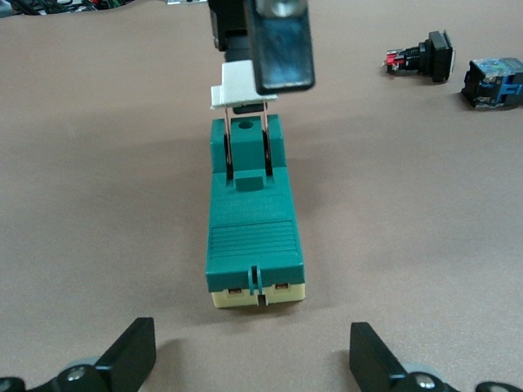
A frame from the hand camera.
Query: Please say distance from gripper finger tip until the load switch at pixel <252, 234>.
Result: 52 millimetres
